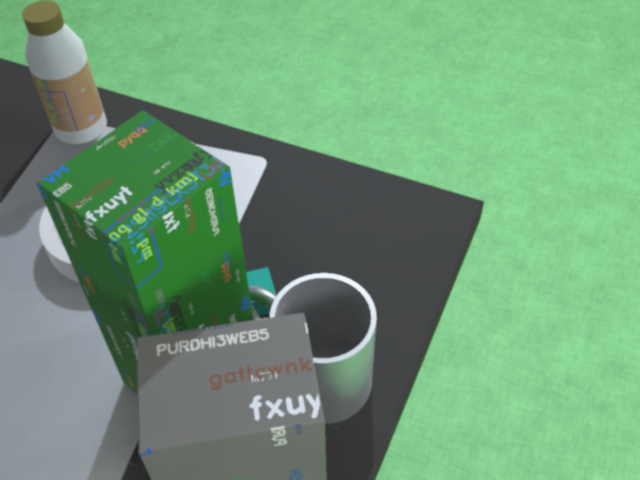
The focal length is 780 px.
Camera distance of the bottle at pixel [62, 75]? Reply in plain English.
From the viewpoint of this photo, the bottle at pixel [62, 75] is 25.5 inches away.
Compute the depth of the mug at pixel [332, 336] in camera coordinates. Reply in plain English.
The mug at pixel [332, 336] lies at roughly 22.2 inches from the camera.
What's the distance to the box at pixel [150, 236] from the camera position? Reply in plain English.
In this image, the depth of the box at pixel [150, 236] is roughly 14.7 inches.
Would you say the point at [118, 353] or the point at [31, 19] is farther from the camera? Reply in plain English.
Comparing the point at [118, 353] with the point at [31, 19], the object at greater depth is the point at [31, 19].
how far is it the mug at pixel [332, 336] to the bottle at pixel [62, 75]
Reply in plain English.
Between the mug at pixel [332, 336] and the bottle at pixel [62, 75], the distance is 12.4 inches.
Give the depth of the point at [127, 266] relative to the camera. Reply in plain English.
The range from the camera to the point at [127, 266] is 14.8 inches.
